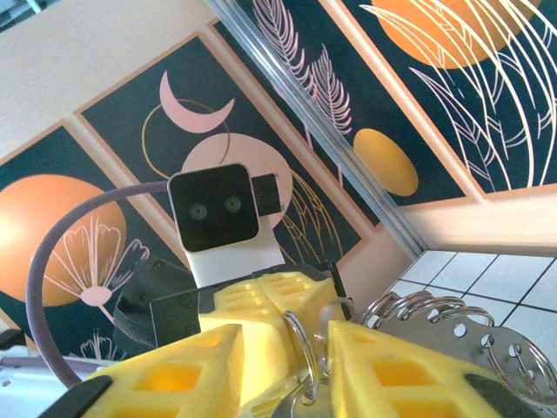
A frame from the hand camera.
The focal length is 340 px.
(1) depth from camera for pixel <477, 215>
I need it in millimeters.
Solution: 622 millimeters
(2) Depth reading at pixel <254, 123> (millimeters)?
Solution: 796 millimeters
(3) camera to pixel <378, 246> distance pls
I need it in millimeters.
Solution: 840 millimeters
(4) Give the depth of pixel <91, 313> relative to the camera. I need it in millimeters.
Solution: 689 millimeters
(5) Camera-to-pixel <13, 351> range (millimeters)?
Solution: 321 millimeters
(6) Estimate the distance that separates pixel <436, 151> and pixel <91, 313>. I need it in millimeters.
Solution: 728 millimeters
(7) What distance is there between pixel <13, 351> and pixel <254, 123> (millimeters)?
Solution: 615 millimeters
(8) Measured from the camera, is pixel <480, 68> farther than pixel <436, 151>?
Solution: No
